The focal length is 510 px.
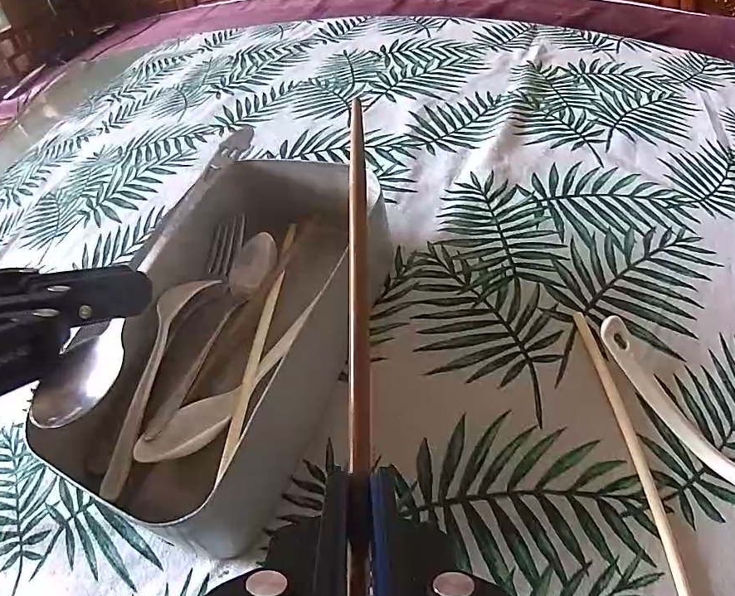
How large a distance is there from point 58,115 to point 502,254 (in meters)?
0.706

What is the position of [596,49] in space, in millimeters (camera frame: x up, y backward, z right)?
(278, -471, 247)

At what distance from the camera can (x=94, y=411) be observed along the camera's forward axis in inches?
9.54

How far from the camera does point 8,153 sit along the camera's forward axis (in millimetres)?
611

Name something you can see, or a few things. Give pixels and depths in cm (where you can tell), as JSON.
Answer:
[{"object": "spoon bowl", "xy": [75, 380], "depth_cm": 17.6}, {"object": "brown chopstick", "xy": [357, 298]}, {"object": "leaf-print tablecloth", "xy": [528, 132], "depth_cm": 37.3}, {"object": "cream chopstick", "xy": [638, 463], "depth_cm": 19.4}, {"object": "tray", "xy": [279, 488], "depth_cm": 21.3}]

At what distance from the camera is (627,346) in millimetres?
227

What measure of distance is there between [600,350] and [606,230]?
0.293ft

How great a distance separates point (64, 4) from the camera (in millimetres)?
1342

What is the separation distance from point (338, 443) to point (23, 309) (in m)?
0.150

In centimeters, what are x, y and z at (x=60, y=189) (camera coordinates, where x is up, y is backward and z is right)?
(12.5, -46.9, -32.5)

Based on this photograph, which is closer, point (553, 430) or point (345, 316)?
point (553, 430)

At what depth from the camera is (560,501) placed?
0.637 ft

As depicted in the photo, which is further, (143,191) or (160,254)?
(143,191)

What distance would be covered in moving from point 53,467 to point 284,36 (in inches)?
23.63

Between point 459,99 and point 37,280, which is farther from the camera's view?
point 459,99

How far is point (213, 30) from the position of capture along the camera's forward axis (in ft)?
3.625

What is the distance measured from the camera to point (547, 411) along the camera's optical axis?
0.222 meters

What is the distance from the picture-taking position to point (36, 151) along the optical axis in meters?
0.574
